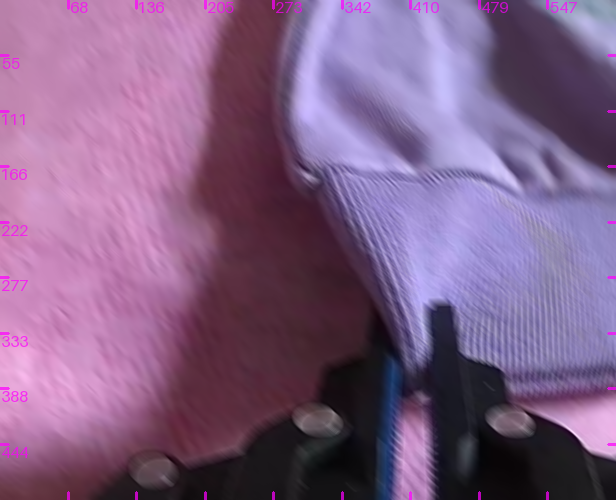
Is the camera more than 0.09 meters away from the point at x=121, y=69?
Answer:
yep
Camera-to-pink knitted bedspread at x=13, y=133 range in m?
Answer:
0.142 meters
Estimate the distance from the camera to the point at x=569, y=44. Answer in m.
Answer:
0.161 meters
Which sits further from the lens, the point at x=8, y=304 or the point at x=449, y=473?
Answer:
the point at x=8, y=304
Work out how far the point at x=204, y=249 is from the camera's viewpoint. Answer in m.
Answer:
0.137 meters
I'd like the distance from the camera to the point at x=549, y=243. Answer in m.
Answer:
0.136 meters
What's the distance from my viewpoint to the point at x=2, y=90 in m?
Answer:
0.148 meters
